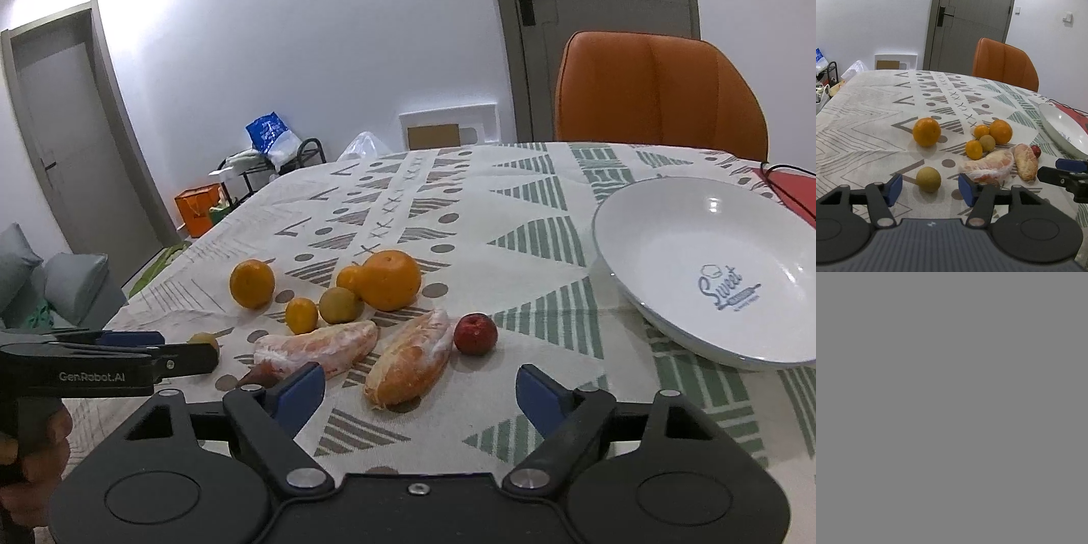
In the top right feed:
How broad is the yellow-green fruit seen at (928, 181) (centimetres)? 2.8 centimetres
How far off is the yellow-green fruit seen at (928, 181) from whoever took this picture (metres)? 0.158 metres
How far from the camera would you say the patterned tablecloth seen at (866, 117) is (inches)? 9.7 inches
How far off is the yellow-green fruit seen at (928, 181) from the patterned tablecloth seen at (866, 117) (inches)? 6.4 inches
